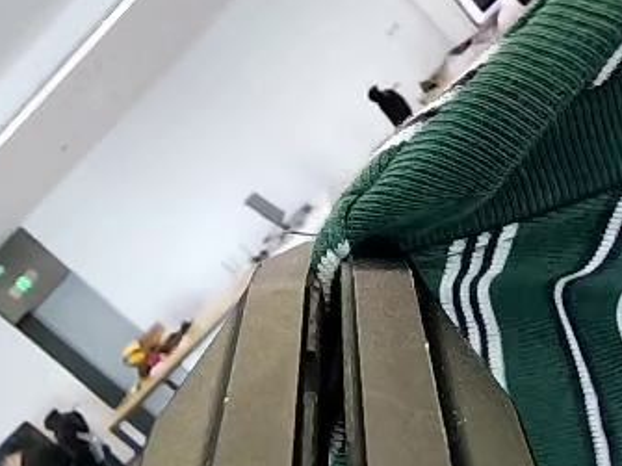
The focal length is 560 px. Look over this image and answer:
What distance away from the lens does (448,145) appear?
0.077 meters

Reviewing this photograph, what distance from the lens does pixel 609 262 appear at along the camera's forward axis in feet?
0.359

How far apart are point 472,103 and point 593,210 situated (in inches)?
1.52

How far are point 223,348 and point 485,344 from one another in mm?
61

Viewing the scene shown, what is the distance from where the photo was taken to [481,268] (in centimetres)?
10.6

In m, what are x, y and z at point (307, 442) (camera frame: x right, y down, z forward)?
(0.000, 0.023, 0.062)

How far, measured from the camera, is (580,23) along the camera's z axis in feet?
0.243

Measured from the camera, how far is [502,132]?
7.7 centimetres

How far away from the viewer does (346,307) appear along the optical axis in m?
0.072

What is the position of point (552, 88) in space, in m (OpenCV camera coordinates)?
(0.032, -0.019, 0.076)

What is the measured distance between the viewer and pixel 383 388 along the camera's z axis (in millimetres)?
63

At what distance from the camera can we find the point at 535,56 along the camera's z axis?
76 mm

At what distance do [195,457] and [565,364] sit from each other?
87mm

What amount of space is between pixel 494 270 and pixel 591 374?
0.034 meters

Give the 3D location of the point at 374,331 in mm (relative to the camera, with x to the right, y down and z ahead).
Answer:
(8, 12, 69)

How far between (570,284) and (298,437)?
2.88 inches

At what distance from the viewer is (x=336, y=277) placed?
0.082 metres
